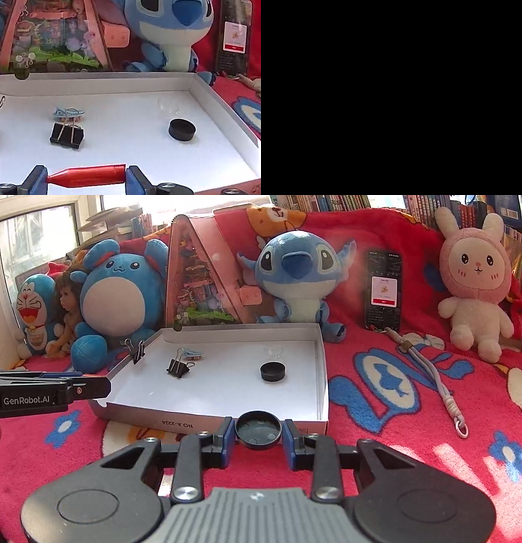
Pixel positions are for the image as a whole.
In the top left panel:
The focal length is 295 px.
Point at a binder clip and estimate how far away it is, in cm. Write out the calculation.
Location: (67, 134)
Edge pixels: (51, 132), (83, 139)
Span in the image = sqrt((83 - 51)^2 + (139 - 132)^2) = 33 px
Actual span: about 3.6 cm
Distance = focal length * actual span / span in the image = 295 * 3.6 / 33 = 32.2 cm
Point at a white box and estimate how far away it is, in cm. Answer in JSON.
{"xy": [224, 109], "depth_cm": 36.3}
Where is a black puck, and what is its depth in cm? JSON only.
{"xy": [182, 130], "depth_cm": 34.7}
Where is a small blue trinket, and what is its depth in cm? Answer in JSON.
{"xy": [68, 112], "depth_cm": 35.6}
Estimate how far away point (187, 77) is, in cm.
43.7
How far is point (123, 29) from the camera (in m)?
0.431
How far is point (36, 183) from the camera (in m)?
0.117
